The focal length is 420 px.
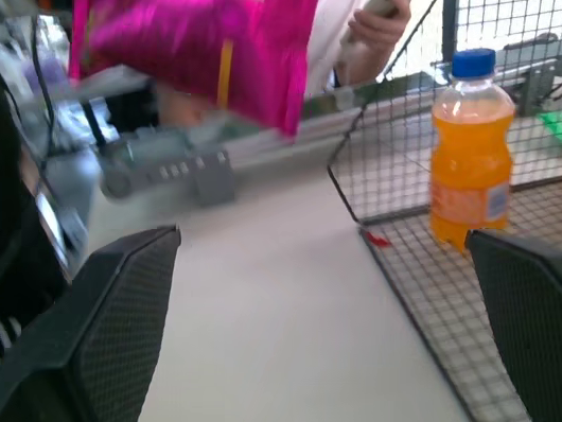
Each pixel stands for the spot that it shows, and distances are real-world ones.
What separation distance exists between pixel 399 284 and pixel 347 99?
290 millimetres

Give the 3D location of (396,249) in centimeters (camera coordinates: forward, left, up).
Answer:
(37.2, -10.3, -3.5)

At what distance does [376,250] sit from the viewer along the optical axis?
376 mm

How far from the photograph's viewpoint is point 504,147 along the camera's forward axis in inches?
12.05

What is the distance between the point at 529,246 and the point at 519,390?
0.03 m

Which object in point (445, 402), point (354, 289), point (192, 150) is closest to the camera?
point (445, 402)

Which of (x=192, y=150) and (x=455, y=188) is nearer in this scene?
(x=455, y=188)

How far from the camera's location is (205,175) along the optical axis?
1.573 feet

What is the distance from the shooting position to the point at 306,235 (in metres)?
0.42

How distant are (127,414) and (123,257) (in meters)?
0.03

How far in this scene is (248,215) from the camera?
1.544ft

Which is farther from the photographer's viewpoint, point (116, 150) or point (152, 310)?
point (116, 150)

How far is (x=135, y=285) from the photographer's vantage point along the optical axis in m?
0.07

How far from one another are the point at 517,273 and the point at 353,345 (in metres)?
0.23

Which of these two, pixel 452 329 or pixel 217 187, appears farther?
pixel 217 187

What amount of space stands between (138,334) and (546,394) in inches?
2.81

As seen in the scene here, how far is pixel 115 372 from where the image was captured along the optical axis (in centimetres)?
6.5

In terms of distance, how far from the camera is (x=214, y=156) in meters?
0.47

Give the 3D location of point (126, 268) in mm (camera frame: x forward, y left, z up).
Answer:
(71, 26, -10)

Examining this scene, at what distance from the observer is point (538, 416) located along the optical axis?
0.07m

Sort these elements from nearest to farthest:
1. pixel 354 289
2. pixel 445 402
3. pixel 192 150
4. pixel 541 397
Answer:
1. pixel 541 397
2. pixel 445 402
3. pixel 354 289
4. pixel 192 150

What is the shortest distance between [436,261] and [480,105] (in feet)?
0.43

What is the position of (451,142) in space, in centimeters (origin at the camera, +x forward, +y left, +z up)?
(31.0, -12.8, 5.1)
